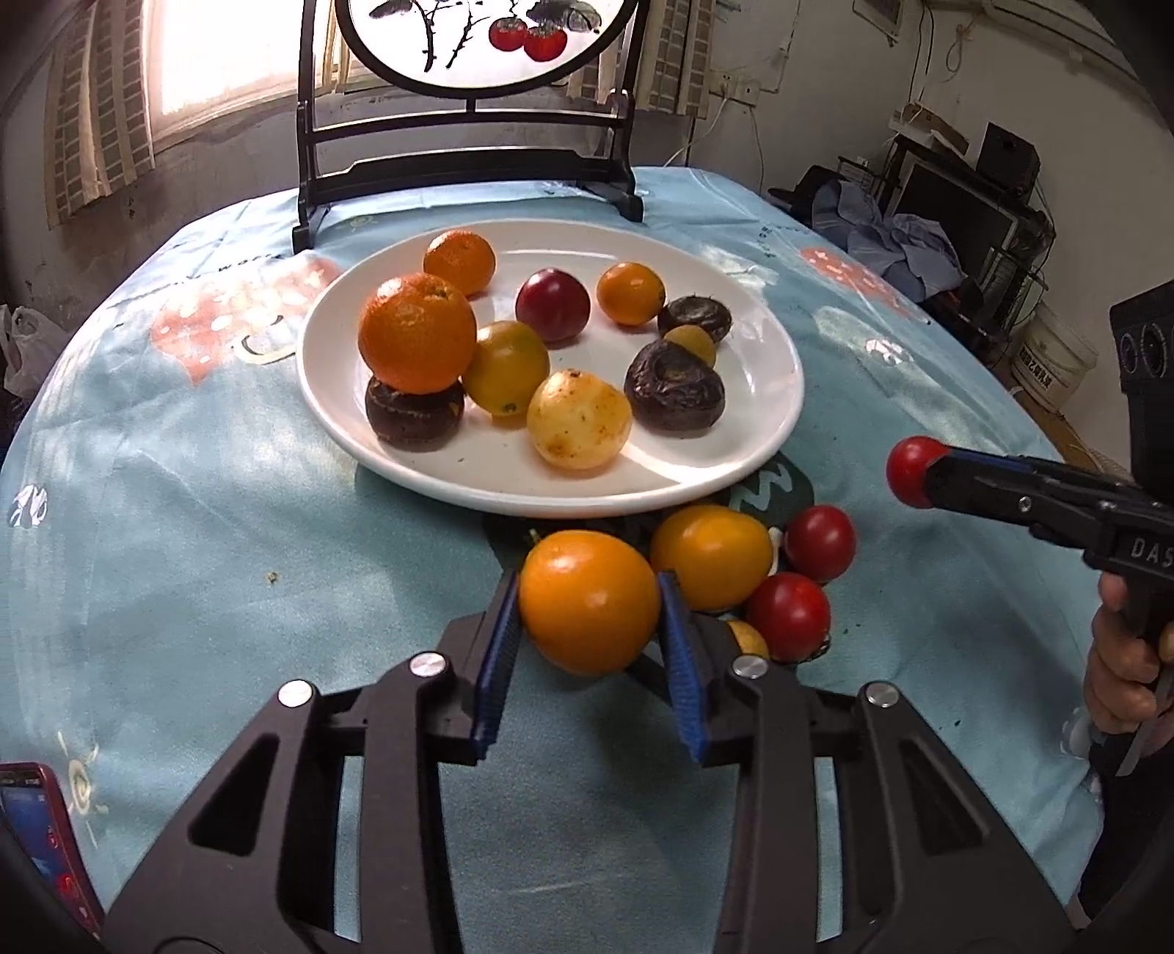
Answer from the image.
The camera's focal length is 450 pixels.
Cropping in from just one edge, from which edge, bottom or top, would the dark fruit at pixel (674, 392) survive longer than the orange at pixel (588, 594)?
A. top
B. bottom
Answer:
B. bottom
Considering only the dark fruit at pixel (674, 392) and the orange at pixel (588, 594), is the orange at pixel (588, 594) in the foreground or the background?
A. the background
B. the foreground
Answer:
B. the foreground
